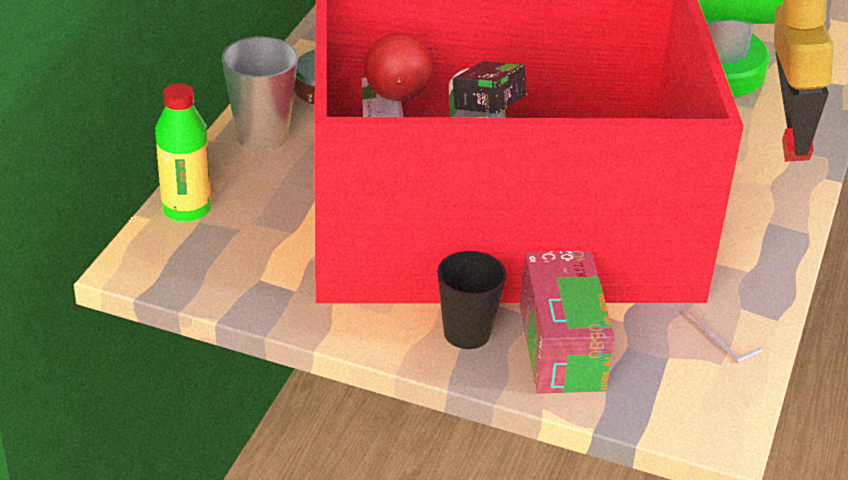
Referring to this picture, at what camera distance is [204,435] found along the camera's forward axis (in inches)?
93.09

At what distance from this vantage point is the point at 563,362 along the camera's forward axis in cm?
144.2

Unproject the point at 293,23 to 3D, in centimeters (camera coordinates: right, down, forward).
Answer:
(-19.3, -32.0, 228.2)

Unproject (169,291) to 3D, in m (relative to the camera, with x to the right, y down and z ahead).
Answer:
(-0.257, 0.052, 1.560)

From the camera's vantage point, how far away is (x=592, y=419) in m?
1.443

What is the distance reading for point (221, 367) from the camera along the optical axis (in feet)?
7.742

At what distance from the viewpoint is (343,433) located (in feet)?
8.490

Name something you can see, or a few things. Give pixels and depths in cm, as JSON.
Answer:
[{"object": "box", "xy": [565, 322], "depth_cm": 144.0}]

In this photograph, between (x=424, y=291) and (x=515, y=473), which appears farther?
(x=515, y=473)

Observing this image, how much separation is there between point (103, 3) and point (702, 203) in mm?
704

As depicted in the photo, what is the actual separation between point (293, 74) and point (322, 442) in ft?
3.310

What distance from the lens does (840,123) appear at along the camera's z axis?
6.048 feet

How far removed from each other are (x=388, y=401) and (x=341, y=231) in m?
1.188

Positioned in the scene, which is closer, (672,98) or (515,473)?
(672,98)

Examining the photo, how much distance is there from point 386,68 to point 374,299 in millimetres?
244

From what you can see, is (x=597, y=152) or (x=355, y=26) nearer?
(x=597, y=152)

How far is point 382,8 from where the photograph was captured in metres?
1.675

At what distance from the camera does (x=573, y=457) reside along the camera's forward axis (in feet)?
8.419
